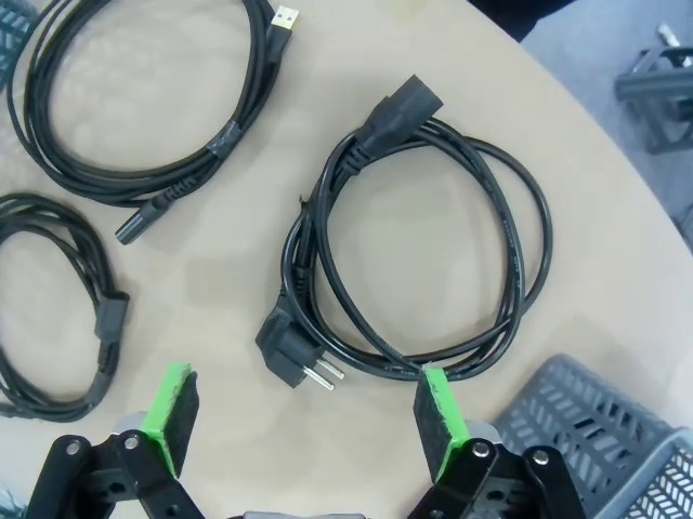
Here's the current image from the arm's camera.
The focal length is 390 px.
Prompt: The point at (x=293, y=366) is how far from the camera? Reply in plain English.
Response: That's 0.205 meters.

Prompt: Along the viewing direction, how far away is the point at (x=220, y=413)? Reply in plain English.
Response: Somewhere near 0.248 meters.

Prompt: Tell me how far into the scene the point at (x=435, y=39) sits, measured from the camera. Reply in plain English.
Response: 0.201 meters from the camera.

